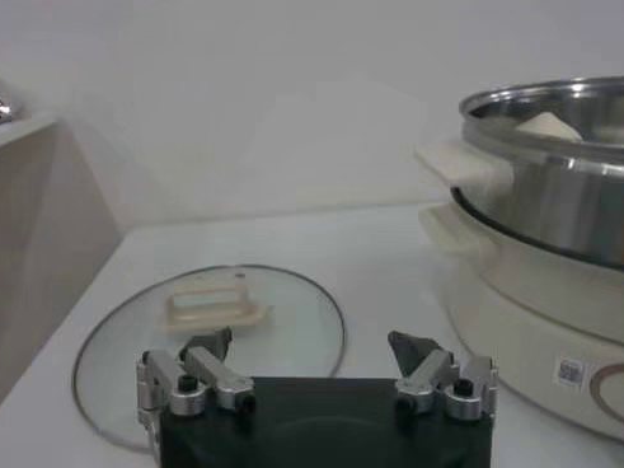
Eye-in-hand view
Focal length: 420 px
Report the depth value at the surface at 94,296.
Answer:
I'd estimate 538 millimetres.
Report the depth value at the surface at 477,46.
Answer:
I'd estimate 619 millimetres.
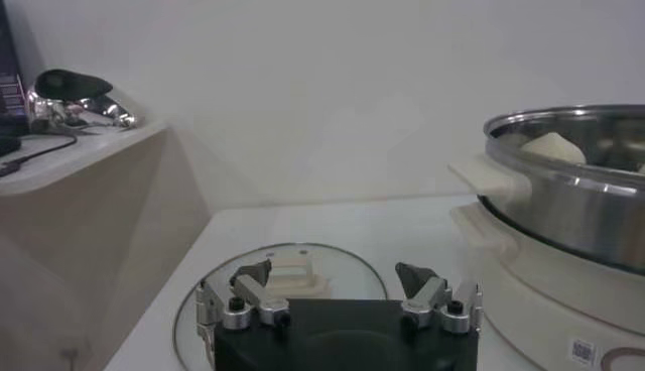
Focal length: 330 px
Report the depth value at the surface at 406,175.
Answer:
I'd estimate 707 millimetres.
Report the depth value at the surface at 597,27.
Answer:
I'd estimate 573 millimetres.
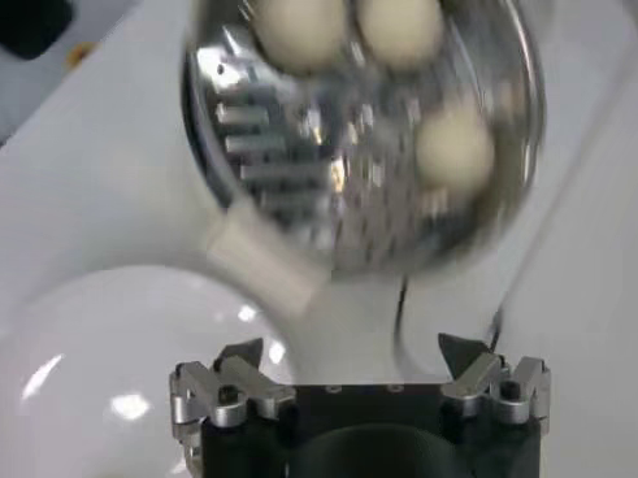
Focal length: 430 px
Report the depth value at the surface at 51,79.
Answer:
I'd estimate 872 millimetres.
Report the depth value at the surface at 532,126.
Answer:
I'd estimate 371 millimetres.
